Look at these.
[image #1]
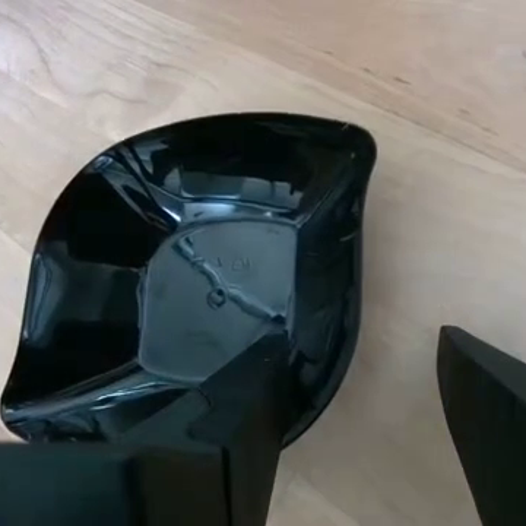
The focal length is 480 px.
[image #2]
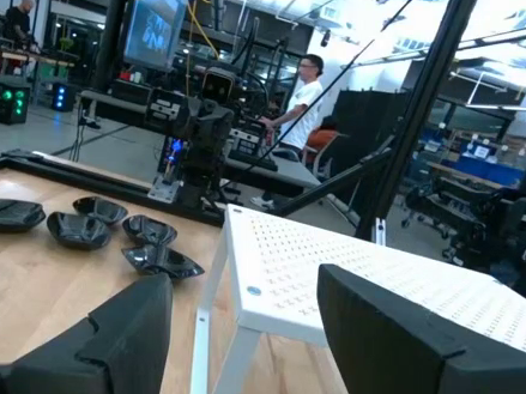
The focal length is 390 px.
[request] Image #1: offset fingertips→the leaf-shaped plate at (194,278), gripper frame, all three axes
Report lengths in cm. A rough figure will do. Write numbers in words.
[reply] Left four centimetres, then up one centimetre, then forward one centimetre.
